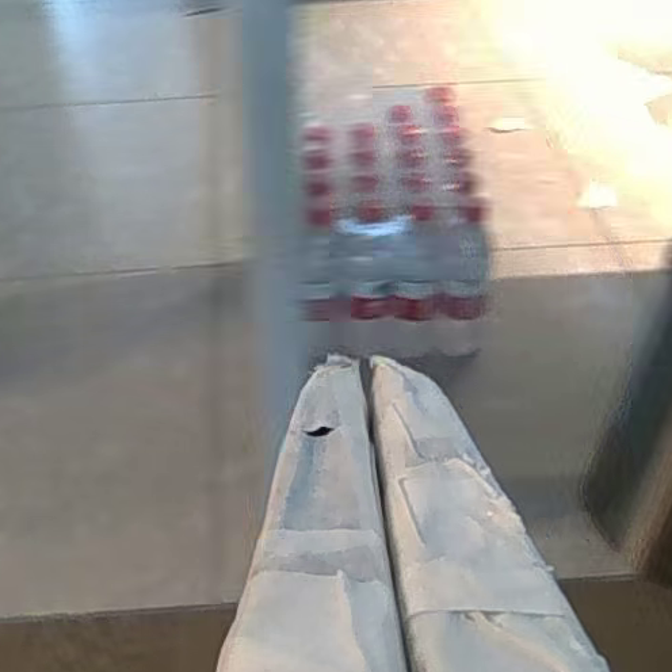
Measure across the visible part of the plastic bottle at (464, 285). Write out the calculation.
Actual size ≈ 21.0 cm
Edges: (456, 356), (475, 198)
Apparent size = √((475 - 456)² + (356 - 198)²) = 159 px
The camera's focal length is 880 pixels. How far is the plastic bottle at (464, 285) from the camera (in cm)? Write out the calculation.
Distance from the camera = focal length × actual size / apparent size = 880 × 21.0 / 159 = 116.2 cm
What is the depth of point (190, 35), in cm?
208.0
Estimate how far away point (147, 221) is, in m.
1.472
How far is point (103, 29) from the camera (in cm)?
213.0
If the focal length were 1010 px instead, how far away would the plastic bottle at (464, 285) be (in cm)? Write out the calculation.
Distance from the camera = focal length × actual size / apparent size = 1010 × 21.0 / 159 = 133.4 cm
